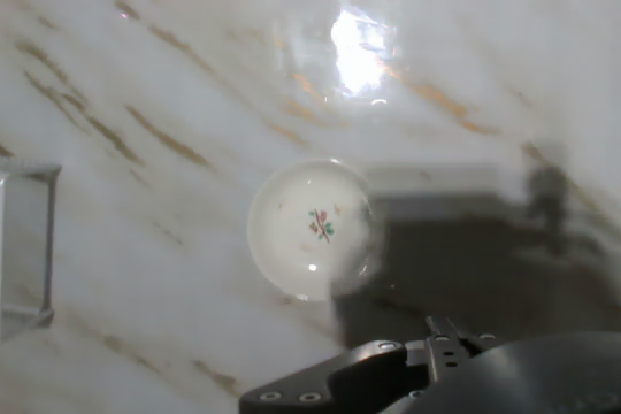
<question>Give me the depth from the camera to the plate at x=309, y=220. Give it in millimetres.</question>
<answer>387 mm.</answer>
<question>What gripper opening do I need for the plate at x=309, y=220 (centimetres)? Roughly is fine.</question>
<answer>That'd be about 9 cm.</answer>
